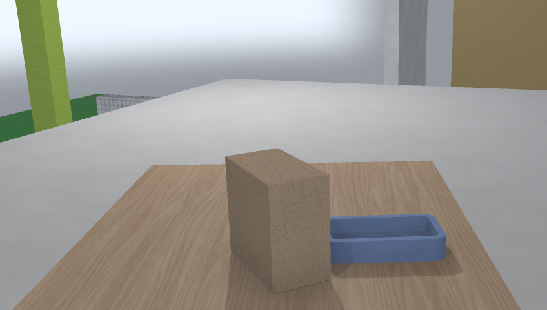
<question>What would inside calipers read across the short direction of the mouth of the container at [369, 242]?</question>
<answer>4.4 centimeters</answer>
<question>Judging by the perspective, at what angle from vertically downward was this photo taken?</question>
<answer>75 degrees</answer>
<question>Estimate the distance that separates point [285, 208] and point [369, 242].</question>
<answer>9.3 centimeters</answer>
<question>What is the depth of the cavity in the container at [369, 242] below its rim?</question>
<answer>1.4 centimeters</answer>
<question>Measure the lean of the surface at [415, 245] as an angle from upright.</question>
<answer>0 degrees</answer>
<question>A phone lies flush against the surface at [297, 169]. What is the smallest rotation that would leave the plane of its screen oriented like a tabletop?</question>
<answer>0 degrees</answer>
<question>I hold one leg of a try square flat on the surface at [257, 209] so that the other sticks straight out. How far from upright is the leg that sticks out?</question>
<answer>90 degrees</answer>
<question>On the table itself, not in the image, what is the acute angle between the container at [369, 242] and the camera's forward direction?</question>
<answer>89 degrees</answer>
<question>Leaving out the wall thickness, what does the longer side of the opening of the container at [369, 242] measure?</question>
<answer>8.8 centimeters</answer>
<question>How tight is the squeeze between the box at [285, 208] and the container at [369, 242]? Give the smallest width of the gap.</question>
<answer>1.3 centimeters</answer>
